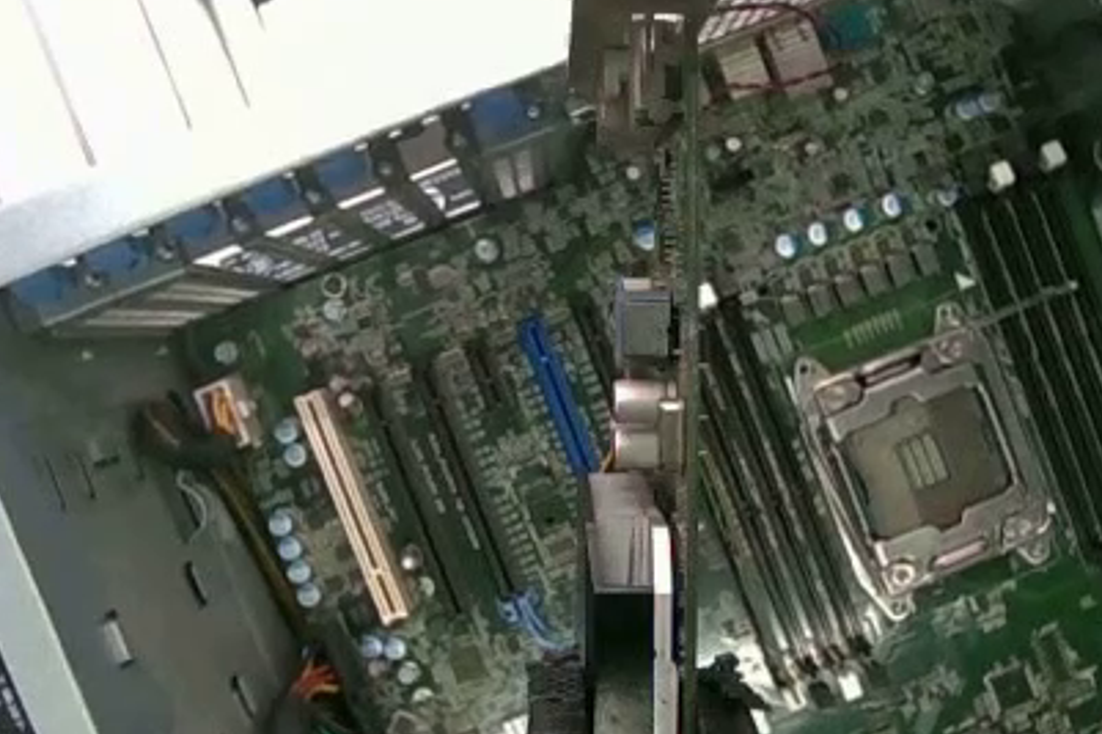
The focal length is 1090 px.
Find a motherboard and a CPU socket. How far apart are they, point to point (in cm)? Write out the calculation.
Motherboard: at (963, 592), depth ~ 39.9 cm
CPU socket: at (927, 463), depth ~ 39.6 cm
Difference in the image plane ~ 5.0 cm
Depth difference = 39.9 - 39.6 = 0.3 cm
Distance = sqrt(difference in the image plane**2 + depth difference**2) = sqrt(5.0**2 + 0.3**2) = 5.0 cm
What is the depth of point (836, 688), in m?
0.392
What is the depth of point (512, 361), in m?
0.393
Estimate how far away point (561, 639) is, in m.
0.394
